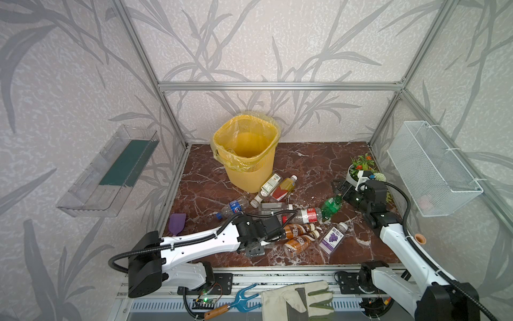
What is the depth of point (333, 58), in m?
0.880
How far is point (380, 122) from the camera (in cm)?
113.5
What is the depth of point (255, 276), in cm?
78.1
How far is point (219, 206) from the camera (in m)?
0.961
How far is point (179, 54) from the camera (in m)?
0.863
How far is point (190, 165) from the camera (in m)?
1.131
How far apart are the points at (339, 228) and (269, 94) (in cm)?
72.9
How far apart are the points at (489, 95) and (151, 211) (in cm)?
136.6
